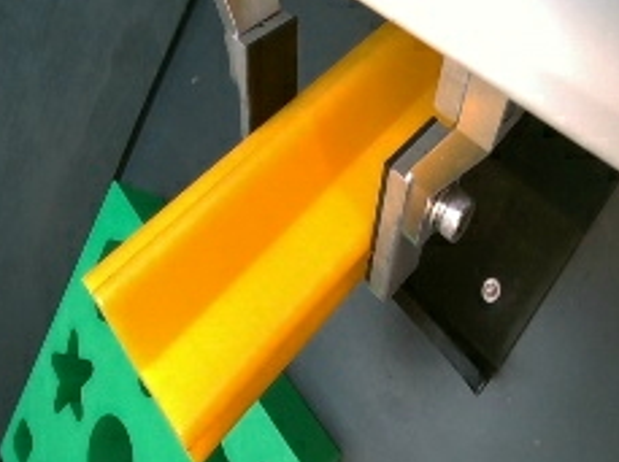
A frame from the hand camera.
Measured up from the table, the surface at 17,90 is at eight centimetres.
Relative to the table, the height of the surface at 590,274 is zero centimetres.
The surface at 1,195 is seven centimetres above the table.
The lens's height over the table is twenty-seven centimetres.
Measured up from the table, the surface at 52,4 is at seven centimetres.
